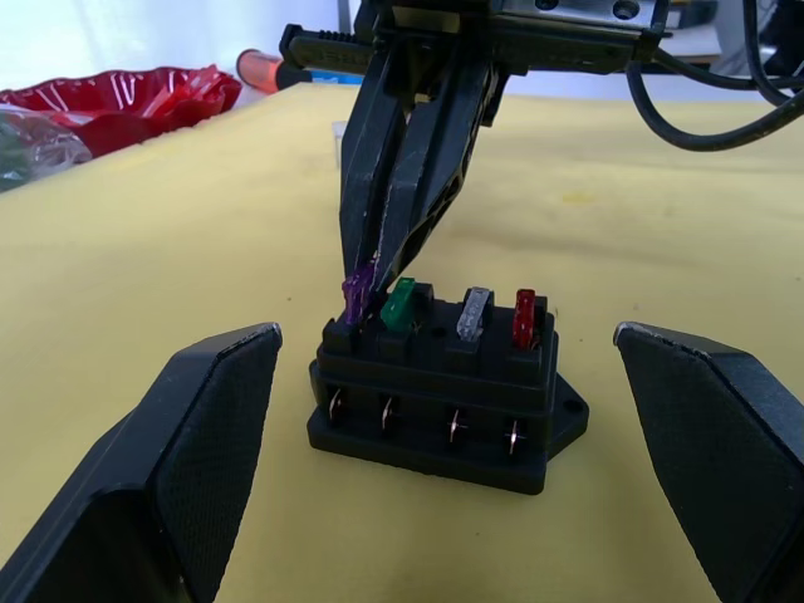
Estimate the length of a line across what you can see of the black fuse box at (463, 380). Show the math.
True size ≈ 7.6 cm
Edge pixels: (318, 351), (587, 406)
Size in pixels = √((587 - 318)² + (406 - 351)²) = 275 px
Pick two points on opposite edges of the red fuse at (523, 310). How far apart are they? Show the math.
True size ≈ 1.5 cm
Edge pixels: (523, 289), (523, 348)
Size in pixels = 348 - 289 = 59 px
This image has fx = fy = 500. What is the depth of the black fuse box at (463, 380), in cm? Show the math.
Depth = focal length × true size / size in pixels = 500 × 7.6 / 275 = 13.8 cm
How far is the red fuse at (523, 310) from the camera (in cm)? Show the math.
Depth = focal length × true size / size in pixels = 500 × 1.5 / 59 = 12.7 cm
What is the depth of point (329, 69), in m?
0.164
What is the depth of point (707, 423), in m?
0.073
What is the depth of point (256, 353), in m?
0.088
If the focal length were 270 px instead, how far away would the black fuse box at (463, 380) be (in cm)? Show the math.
Depth = focal length × true size / size in pixels = 270 × 7.6 / 275 = 7.5 cm
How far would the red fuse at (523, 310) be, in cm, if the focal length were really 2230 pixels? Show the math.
Depth = focal length × true size / size in pixels = 2230 × 1.5 / 59 = 56.7 cm
